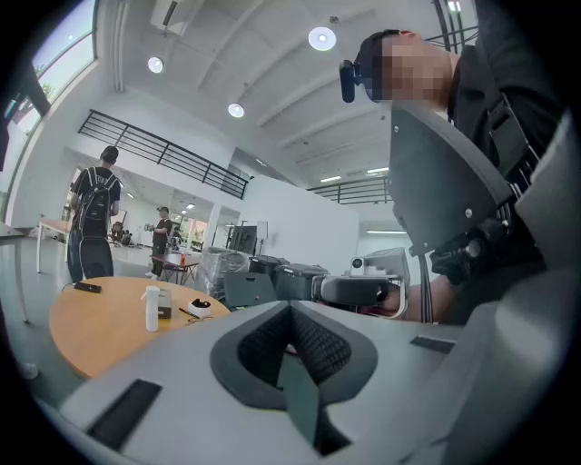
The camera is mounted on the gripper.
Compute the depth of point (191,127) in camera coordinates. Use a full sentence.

Looking through the camera, point (191,127) is about 415.7 cm away.

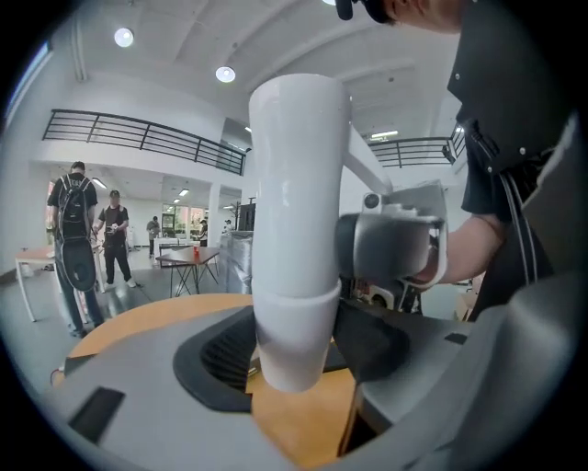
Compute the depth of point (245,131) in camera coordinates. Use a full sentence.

Looking through the camera, point (245,131) is about 603.4 cm away.

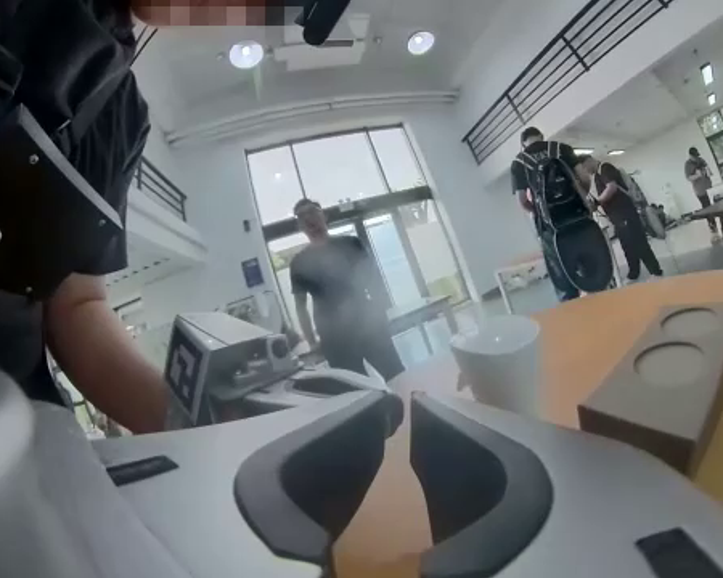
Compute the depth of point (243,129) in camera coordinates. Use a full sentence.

Looking through the camera, point (243,129) is about 477.3 cm away.

